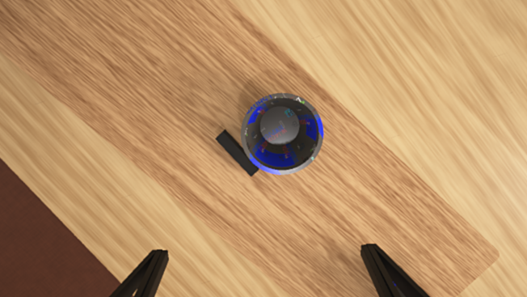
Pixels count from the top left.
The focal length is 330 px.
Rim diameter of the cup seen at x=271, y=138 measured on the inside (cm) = 7.5
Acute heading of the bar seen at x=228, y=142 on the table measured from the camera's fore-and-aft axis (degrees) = 45
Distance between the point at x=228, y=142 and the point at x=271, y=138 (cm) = 5.4
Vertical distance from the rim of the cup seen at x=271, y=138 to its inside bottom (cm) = 6.2
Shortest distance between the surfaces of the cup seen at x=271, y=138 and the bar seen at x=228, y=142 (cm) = 1.7
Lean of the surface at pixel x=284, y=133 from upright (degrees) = 90
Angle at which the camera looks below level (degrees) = 78
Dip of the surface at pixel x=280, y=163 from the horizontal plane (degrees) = 80
